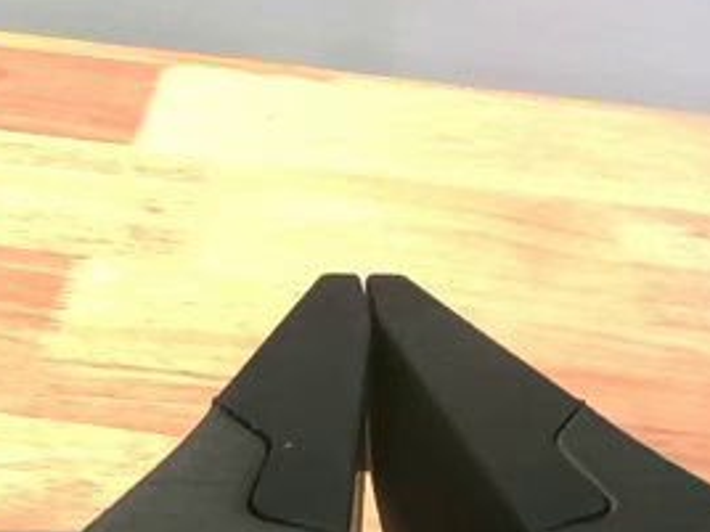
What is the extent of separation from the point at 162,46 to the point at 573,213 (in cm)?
72.2

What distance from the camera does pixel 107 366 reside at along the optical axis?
32.5 cm

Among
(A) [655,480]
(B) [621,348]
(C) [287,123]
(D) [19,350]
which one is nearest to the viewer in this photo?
(A) [655,480]

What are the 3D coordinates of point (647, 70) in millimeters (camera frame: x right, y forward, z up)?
(295, 1064, 200)

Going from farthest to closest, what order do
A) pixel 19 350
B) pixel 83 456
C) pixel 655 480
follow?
1. pixel 19 350
2. pixel 83 456
3. pixel 655 480

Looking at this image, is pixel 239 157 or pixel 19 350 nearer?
pixel 19 350

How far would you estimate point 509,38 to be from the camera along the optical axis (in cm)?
104.7

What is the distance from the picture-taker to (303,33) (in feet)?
3.444

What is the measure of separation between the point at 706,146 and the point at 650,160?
1.47 inches

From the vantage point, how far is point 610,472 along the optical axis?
0.225ft

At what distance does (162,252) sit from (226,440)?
31.1 cm

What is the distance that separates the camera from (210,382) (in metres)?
0.326

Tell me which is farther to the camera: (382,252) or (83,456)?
(382,252)

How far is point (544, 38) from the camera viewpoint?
1.046 m

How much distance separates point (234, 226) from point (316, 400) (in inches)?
12.59

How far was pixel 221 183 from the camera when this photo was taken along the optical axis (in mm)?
415

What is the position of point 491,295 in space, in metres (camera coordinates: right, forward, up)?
(0.048, 0.380, -0.009)

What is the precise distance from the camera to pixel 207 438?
0.071 meters

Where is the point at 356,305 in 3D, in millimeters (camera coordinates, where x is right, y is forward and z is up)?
(0, 98, -3)

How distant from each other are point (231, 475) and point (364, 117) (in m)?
0.415

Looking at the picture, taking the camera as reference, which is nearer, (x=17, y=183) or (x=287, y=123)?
(x=17, y=183)

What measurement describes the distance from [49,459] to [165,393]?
0.041 meters

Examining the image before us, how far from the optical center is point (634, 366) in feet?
1.180
